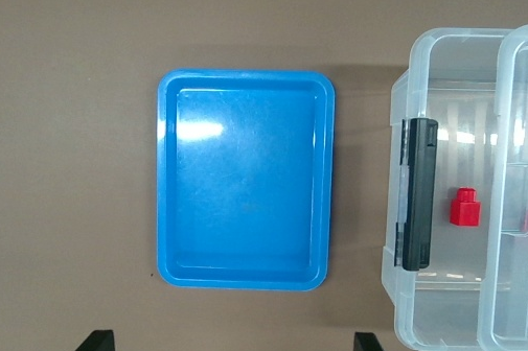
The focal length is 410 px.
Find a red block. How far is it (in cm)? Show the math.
Pixel: (464, 208)
Endpoints: (465, 187), (465, 226)
Apparent size = 226 - 187 = 39 px
True size ≈ 5.9 cm
Depth = focal length * true size / apparent size = 410 * 5.9 / 39 = 62.0 cm
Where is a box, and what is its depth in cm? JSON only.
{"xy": [405, 304], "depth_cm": 49.2}
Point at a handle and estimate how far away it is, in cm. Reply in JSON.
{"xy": [418, 193], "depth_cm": 47.1}
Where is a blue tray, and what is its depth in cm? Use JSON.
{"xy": [247, 193], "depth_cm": 64.5}
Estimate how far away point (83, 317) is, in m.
0.67
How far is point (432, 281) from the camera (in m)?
0.65
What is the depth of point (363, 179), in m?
0.64
